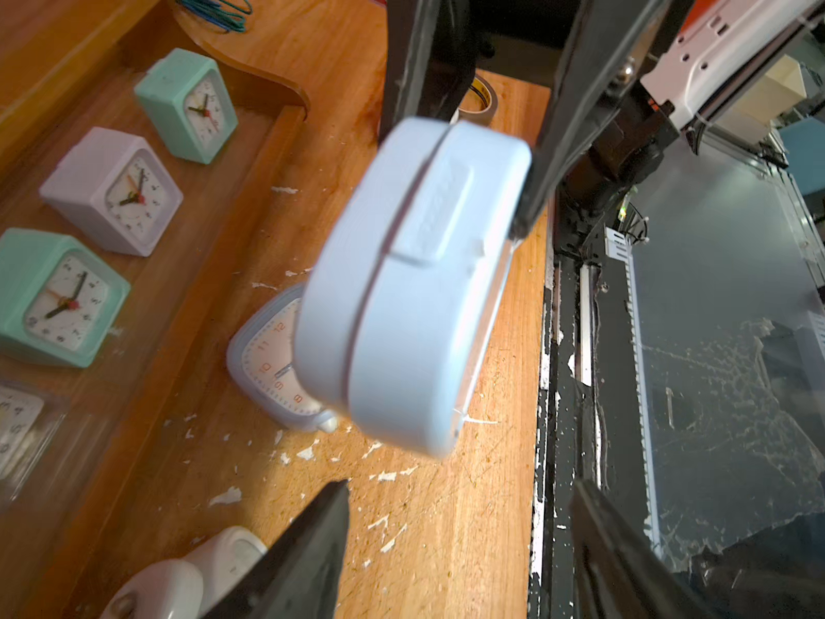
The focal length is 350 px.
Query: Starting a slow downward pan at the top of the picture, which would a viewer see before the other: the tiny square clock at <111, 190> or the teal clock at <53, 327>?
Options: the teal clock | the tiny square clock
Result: the tiny square clock
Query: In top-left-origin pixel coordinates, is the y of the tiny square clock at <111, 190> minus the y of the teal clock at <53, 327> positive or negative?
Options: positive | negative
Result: negative
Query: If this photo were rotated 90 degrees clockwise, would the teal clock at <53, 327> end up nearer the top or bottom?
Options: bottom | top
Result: top
